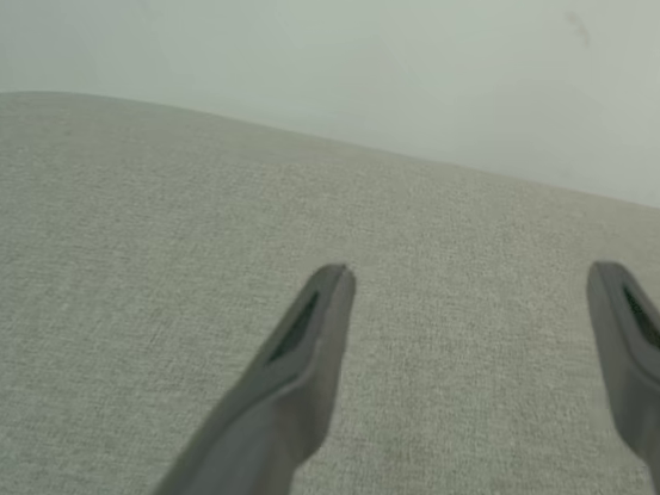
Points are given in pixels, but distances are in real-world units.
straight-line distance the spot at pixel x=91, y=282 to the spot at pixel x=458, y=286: 15.4 centimetres.
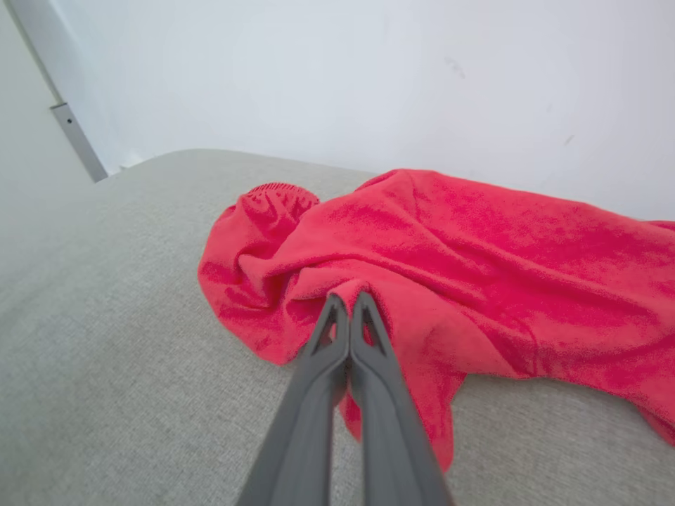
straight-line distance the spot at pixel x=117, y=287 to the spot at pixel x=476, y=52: 47.7 centimetres.
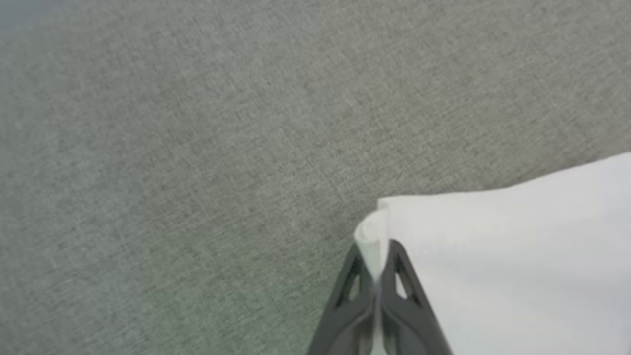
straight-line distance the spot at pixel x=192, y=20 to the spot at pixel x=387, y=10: 7.1 centimetres.
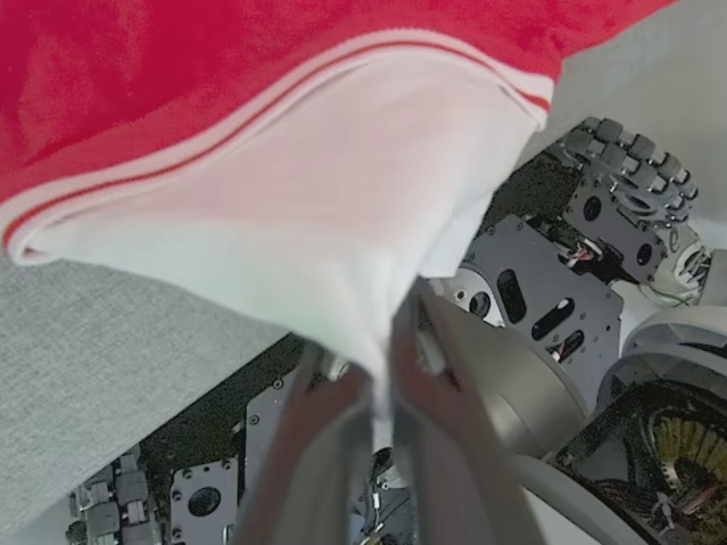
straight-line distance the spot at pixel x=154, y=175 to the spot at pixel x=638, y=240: 55.4 centimetres.
